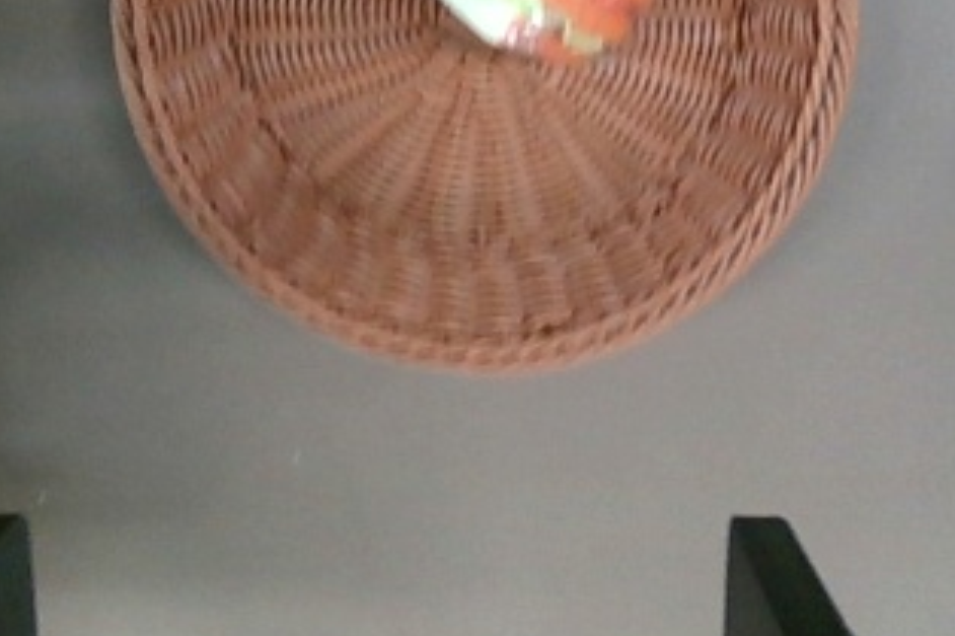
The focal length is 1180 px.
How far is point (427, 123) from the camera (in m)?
0.524
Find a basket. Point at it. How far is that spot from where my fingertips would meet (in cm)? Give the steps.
Where the fingertips would meet: pixel (389, 534), depth: about 16.3 cm
Basket: pixel (457, 202), depth: about 53.4 cm
Ahead = object depth - fingertip depth = 53.4 - 16.3 = 37.1 cm
Right of the fingertips: about 0.4 cm
Down from the fingertips: about -3.1 cm
Distance = sqrt(ahead^2 + right^2 + down^2) = sqrt(37.1^2 + 0.4^2 + (-3.1)^2) = 37.2 cm
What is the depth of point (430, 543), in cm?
60.6
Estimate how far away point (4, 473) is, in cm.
60.6
